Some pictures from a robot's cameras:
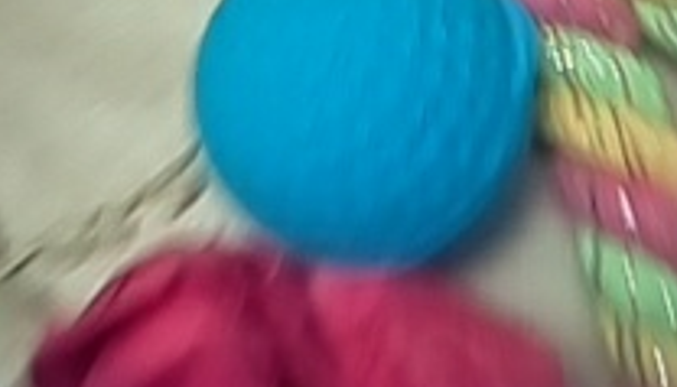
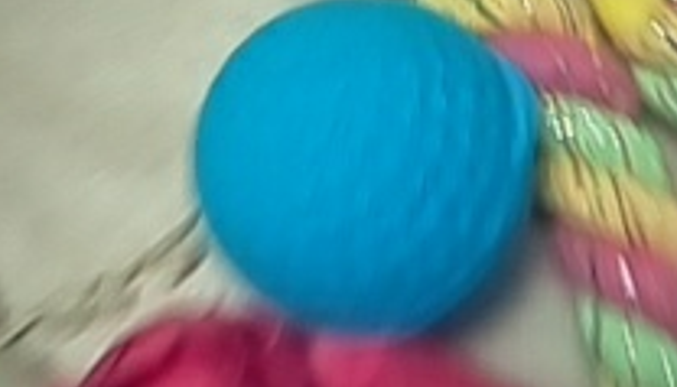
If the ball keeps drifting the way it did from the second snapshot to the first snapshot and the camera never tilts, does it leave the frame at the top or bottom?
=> top
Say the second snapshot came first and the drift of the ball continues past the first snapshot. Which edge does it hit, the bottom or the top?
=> the top
